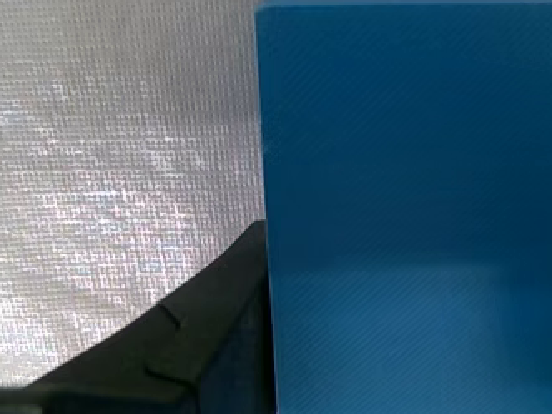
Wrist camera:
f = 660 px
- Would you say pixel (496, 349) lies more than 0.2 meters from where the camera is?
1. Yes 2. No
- 2
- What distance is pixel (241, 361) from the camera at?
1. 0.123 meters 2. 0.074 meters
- 2
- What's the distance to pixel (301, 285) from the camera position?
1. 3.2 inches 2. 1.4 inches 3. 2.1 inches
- 1
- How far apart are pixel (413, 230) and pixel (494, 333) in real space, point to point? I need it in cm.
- 1.8 centimeters.
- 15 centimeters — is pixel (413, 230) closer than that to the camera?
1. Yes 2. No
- 1
